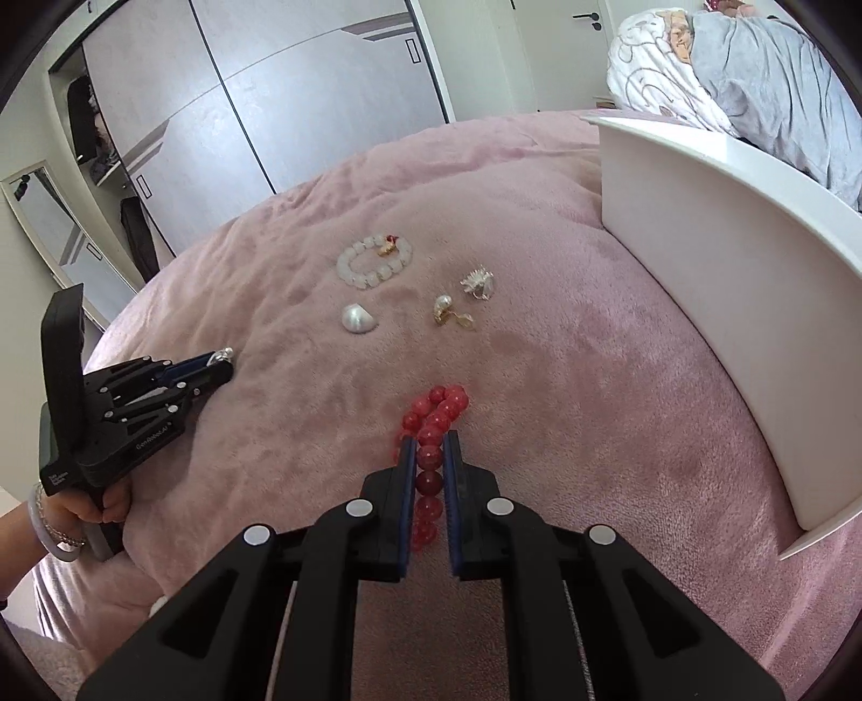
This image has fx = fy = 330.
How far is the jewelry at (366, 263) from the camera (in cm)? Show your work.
Actual size ≈ 6.2 cm
Edge pixels: (340, 278), (406, 241)
Size in pixels = √((406 - 340)² + (278 - 241)²) = 76 px
Depth = focal length × actual size / size in pixels = 330 × 6.2 / 76 = 26.9 cm
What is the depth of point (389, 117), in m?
1.248
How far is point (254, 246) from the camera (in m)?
0.362
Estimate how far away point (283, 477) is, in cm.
15.4
